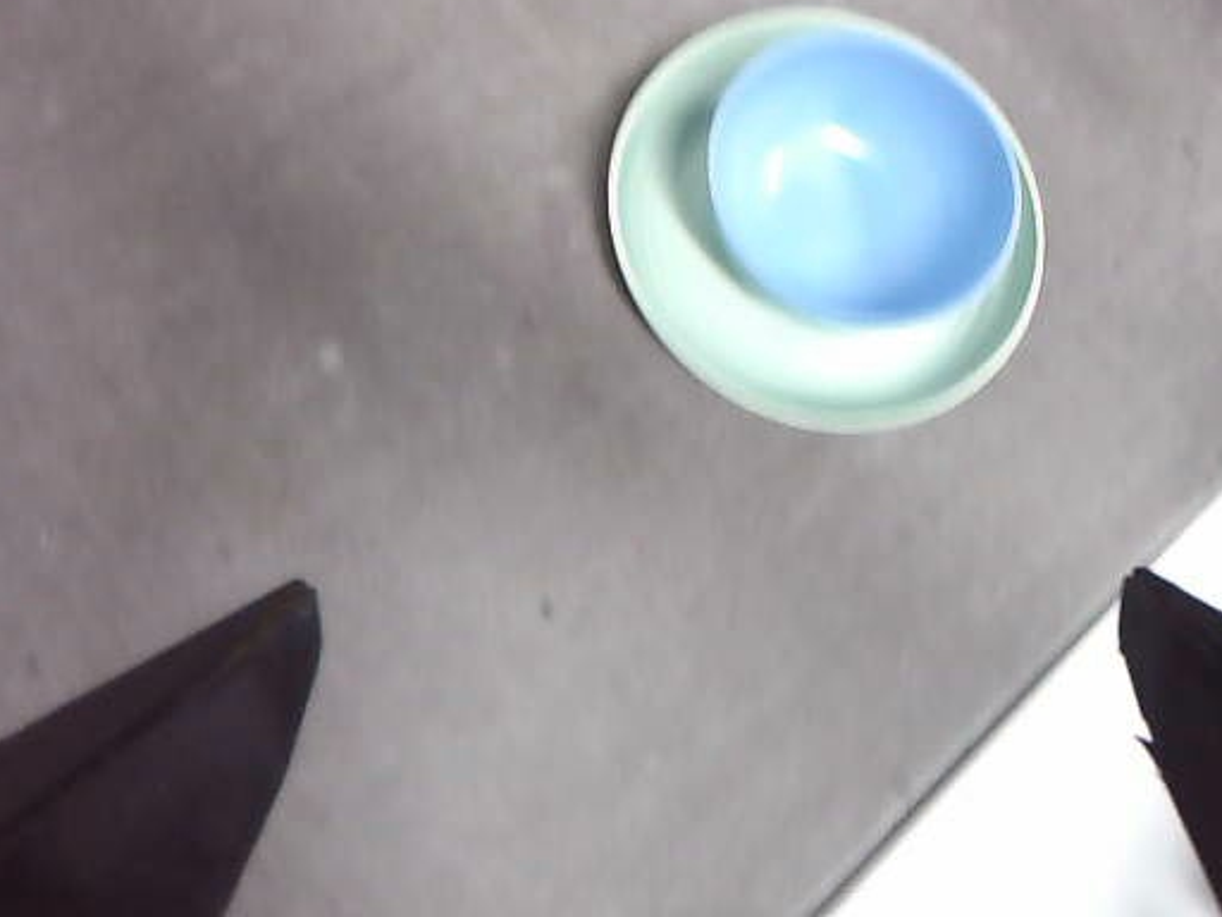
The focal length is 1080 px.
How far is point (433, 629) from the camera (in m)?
0.420
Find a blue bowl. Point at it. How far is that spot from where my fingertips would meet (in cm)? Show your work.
Where the fingertips would meet: pixel (733, 605), depth ~ 12.3 cm
Blue bowl: pixel (862, 170), depth ~ 51.3 cm
Ahead = object depth - fingertip depth = 51.3 - 12.3 = 39.0 cm
Right of the fingertips ~ 6.5 cm
Down from the fingertips ~ -11.2 cm
Distance = sqrt(ahead**2 + right**2 + down**2) = sqrt(39.0**2 + 6.5**2 + (-11.2)**2) = 41.1 cm
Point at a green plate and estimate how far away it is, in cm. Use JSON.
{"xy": [826, 378], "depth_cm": 47.9}
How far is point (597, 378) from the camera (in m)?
0.463
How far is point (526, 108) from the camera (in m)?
0.495
